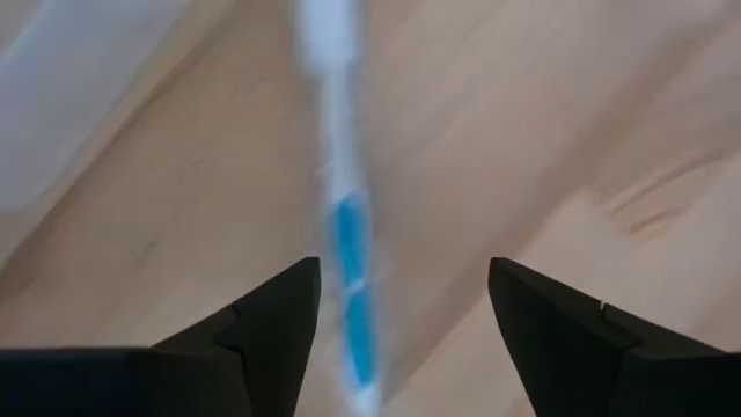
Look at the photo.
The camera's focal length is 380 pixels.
- How far up or down in the gripper frame must the TCP shift to be aligned with the toothbrush at pixel (328, 33)?
- Measured in the wrist cam image, the toothbrush at pixel (328, 33)'s vertical distance from the end effector's aim line is 6.9 cm up.
- Checking alignment with the toothbrush at pixel (328, 33): does the arm go left or right?
- Relative to the end effector, the toothbrush at pixel (328, 33) falls on the left.
